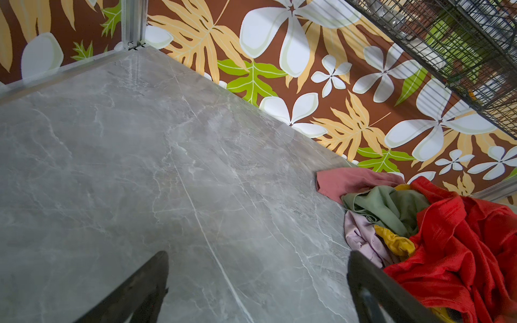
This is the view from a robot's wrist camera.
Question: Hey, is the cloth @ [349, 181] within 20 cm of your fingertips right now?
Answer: No.

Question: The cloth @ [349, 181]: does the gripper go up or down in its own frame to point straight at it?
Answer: Down.

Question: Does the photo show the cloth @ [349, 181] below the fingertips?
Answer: No.

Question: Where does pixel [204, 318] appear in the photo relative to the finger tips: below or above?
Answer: Below.

